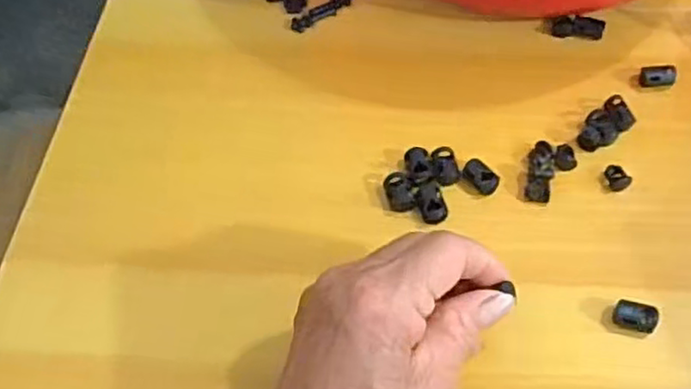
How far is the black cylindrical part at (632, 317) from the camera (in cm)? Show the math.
Edge pixels: (611, 311), (658, 323)
True size ≈ 2.4 cm
Size in pixels = √((658 − 611)² + (323 − 311)²) = 49 px
Focal length ≈ 670 px
Distance = focal length × true size / size in pixels = 670 × 2.4 / 49 = 32.8 cm
